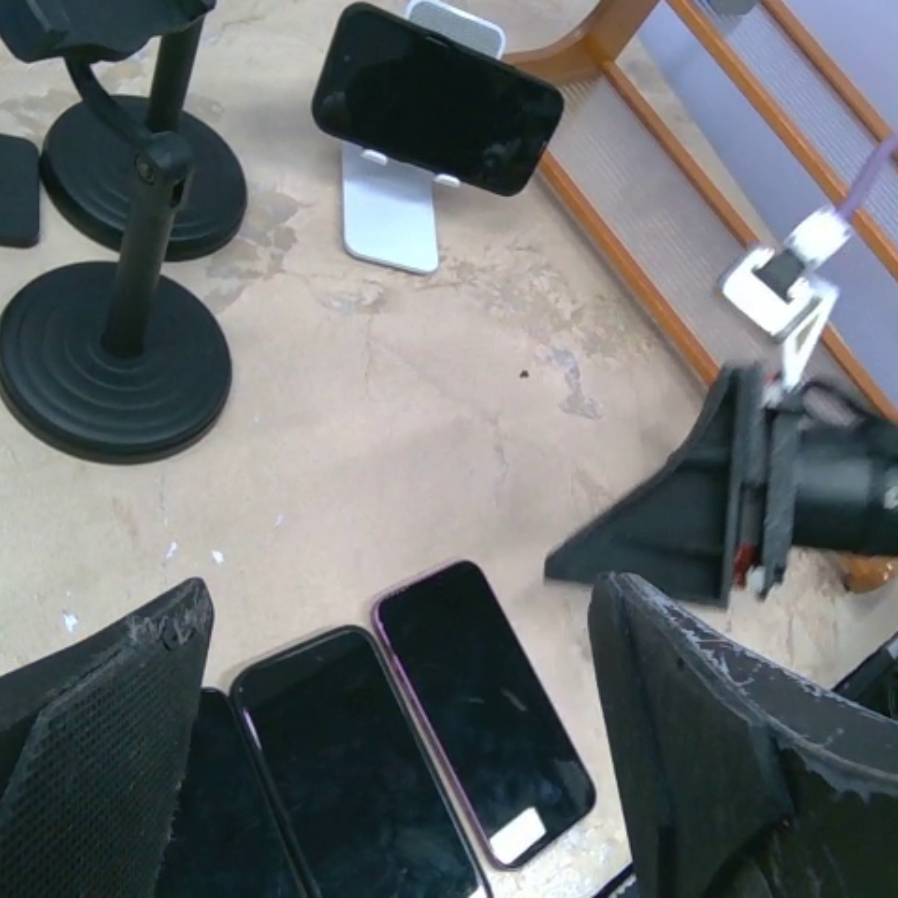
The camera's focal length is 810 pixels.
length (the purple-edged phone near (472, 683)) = 5.7 in
